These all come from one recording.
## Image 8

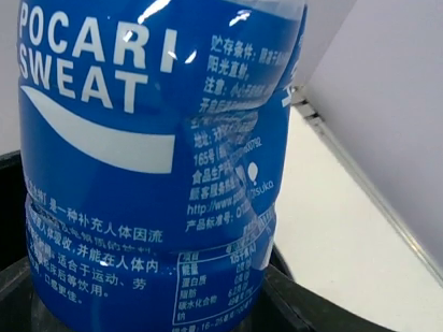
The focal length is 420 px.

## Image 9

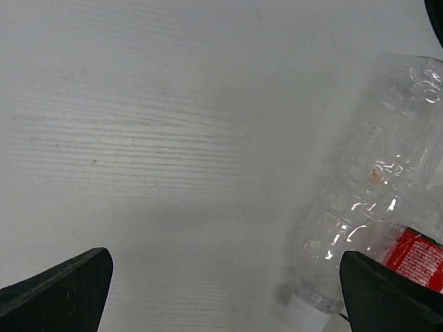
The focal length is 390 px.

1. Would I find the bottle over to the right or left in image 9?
right
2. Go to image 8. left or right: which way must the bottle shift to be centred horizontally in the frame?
right
